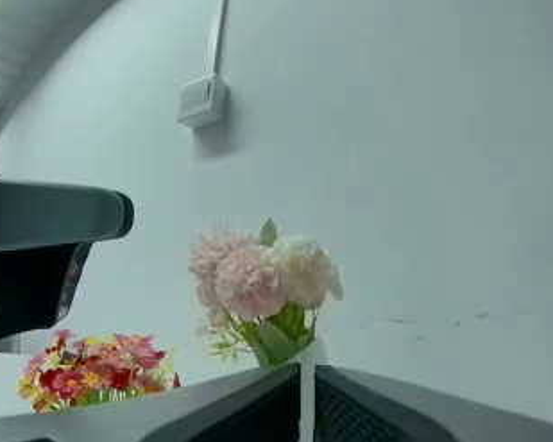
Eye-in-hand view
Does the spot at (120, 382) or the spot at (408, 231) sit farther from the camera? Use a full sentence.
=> Measured from the camera, the farther of the spot at (120, 382) and the spot at (408, 231) is the spot at (408, 231).
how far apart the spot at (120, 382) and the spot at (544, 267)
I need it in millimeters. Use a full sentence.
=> The Euclidean distance from the spot at (120, 382) to the spot at (544, 267) measures 511 mm.
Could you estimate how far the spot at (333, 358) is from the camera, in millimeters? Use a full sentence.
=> The estimated depth of the spot at (333, 358) from the camera is 352 mm.
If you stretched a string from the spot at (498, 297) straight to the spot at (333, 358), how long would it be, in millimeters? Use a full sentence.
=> The Euclidean distance from the spot at (498, 297) to the spot at (333, 358) measures 241 mm.
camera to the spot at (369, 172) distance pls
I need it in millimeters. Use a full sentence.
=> From the lens, the spot at (369, 172) is about 366 mm away.
